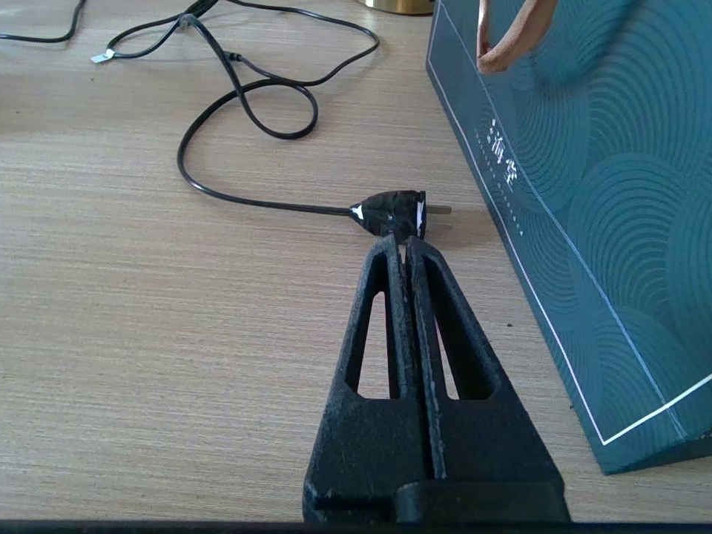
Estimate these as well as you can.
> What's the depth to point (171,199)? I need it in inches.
11.9
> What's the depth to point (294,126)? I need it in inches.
13.6
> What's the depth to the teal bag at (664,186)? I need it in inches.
6.1
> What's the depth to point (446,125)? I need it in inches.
13.7
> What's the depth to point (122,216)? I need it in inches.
11.6
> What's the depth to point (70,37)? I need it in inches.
16.1
